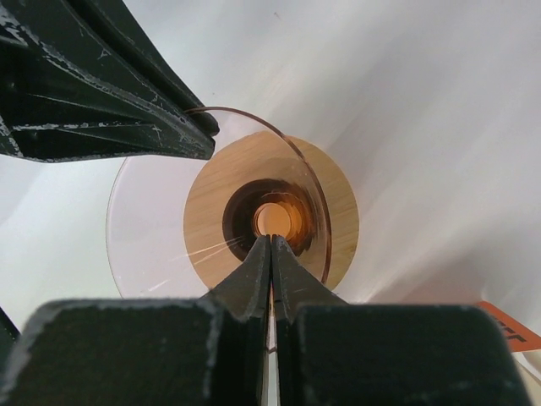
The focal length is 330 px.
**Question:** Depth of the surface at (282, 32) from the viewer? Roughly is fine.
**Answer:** 14 in from the camera.

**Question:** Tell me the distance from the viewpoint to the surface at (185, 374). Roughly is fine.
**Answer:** Estimated at 1 in.

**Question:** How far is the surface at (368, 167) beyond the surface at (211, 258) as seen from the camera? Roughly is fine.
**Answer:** Around 5 in deeper.

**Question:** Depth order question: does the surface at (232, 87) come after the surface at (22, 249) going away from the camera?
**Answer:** no

